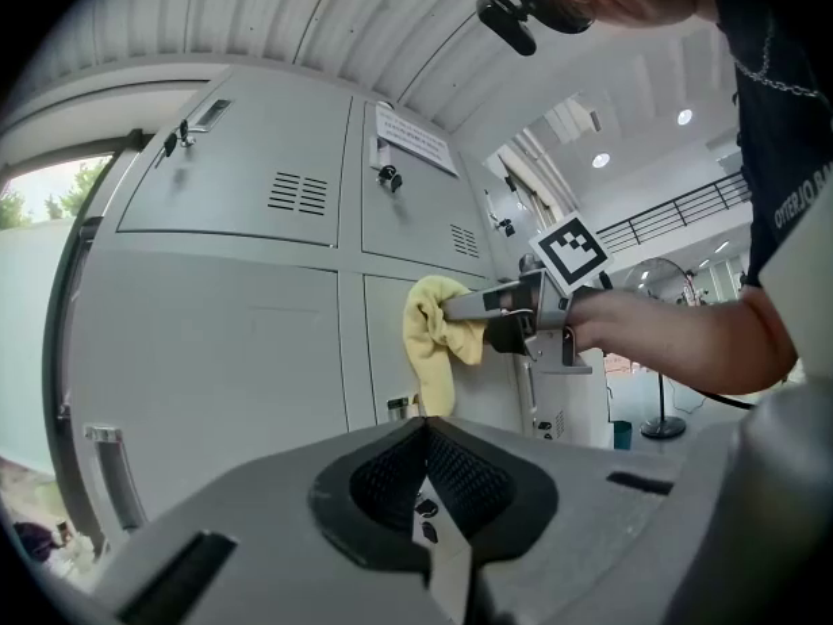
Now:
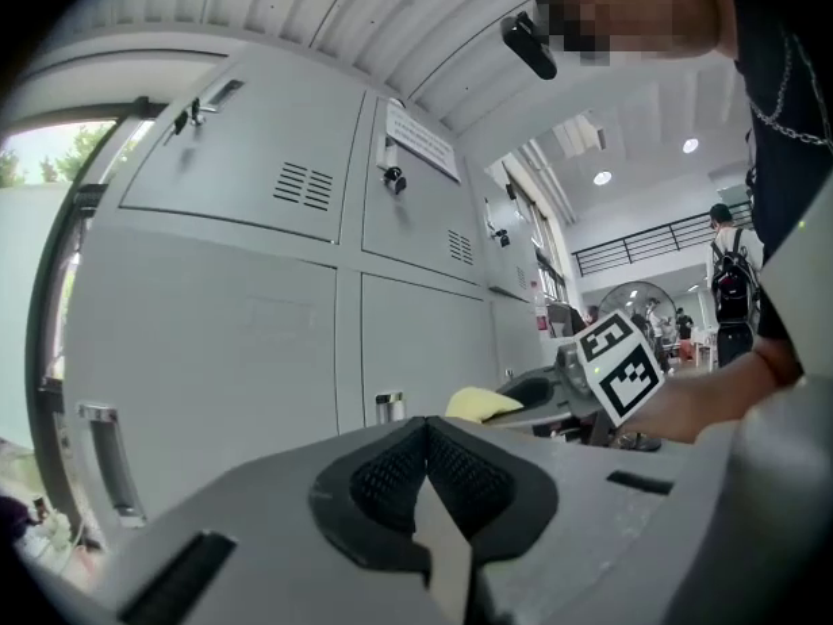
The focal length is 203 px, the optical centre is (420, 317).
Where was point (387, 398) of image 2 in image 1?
[401, 402]
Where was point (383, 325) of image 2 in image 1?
[390, 326]
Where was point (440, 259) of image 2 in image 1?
[444, 254]
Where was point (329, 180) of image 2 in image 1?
[323, 185]
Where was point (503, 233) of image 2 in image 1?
[507, 222]
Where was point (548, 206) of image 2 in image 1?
[549, 194]
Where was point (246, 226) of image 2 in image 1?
[243, 238]
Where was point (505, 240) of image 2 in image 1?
[509, 229]
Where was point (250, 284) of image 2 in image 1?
[251, 295]
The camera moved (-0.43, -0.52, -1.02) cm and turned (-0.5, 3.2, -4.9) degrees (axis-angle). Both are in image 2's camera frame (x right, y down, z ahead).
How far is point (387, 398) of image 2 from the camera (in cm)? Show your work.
In image 1: (401, 402)
Lens distortion: small
With the camera's turn undone = (401, 402) rotated by (0.5, -3.2, 4.9) degrees = (382, 398)
Parallax in x = 382 − 387 = -5 px, too small to triangulate
Depth by eye ≈ 23.8 cm
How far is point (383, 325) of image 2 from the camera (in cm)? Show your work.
In image 1: (390, 326)
Lens distortion: small
With the camera's turn undone = (390, 326) rotated by (0.5, -3.2, 4.9) degrees = (378, 321)
Parallax in x = 378 − 383 = -5 px, too small to triangulate
Depth by eye ≈ 25.3 cm
